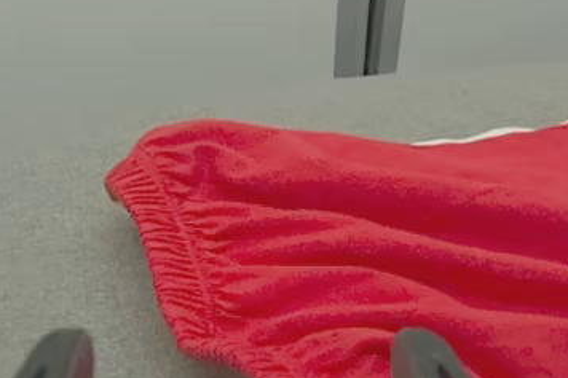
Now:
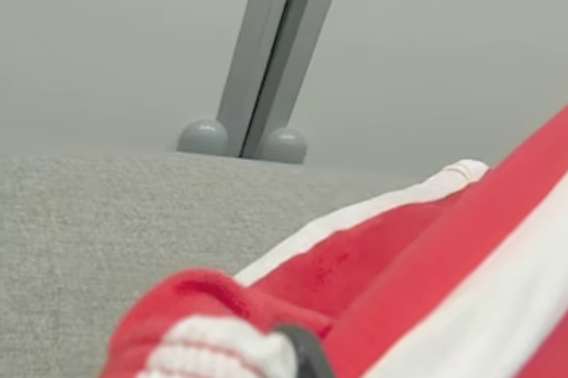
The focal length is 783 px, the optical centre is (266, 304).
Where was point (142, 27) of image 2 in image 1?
[263, 14]
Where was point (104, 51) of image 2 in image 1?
[238, 41]
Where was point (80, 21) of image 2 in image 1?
[215, 21]
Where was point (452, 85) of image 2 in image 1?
out of view
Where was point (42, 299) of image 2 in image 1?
hidden
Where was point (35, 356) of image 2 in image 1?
hidden
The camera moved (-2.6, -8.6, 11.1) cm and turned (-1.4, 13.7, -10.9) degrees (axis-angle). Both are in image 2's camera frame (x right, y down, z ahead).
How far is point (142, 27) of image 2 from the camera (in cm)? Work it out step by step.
Same point in image 1: (263, 14)
Lens distortion: small
Without the rotation = (263, 14) rotated by (1.4, -13.7, 10.9) degrees = (132, -28)
Disparity in y = -28 - 27 = -55 px
Pixels from centre = -28 - 304 = -332 px
Depth = (focal length * move down - pixels from centre * move ahead) / disparity = (783 * (-8.6) - (-332) * 11.1) / (-55) = (-6733.8 - (-3685.2)) / (-55) = -3048.6 / (-55) = 55.4 cm
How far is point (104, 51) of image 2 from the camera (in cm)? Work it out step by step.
Same point in image 1: (238, 41)
Lens distortion: small
Without the rotation = (238, 41) rotated by (1.4, -13.7, 10.9) degrees = (101, -8)
Disparity in y = -8 - 51 = -59 px
Pixels from centre = -8 - 304 = -312 px
Depth = (focal length * move down - pixels from centre * move ahead) / disparity = (783 * (-8.6) - (-312) * 11.1) / (-59) = (-6733.8 - (-3463.2)) / (-59) = -3270.6 / (-59) = 55.4 cm
